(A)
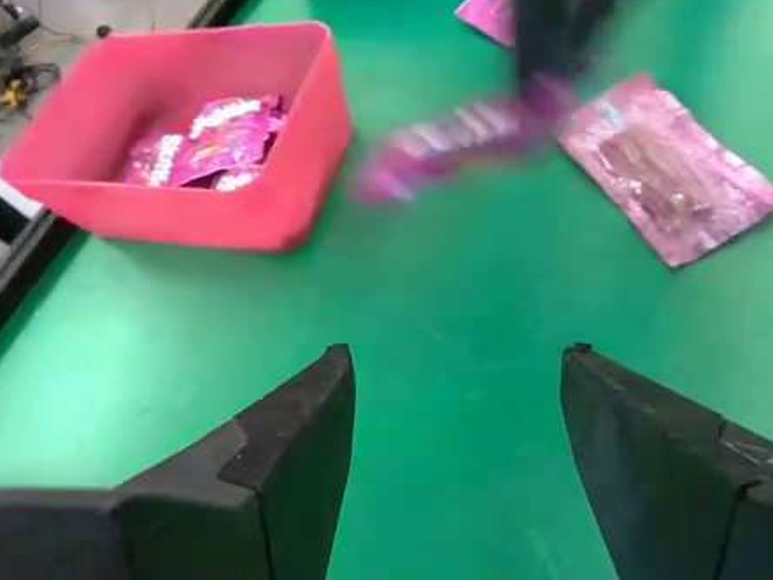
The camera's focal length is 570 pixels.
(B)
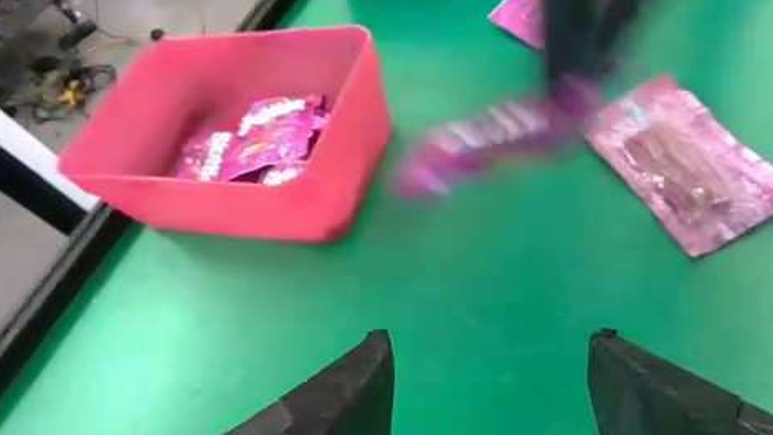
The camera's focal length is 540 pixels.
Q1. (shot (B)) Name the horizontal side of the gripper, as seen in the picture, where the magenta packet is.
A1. Right.

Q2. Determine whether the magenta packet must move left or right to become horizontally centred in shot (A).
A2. Left.

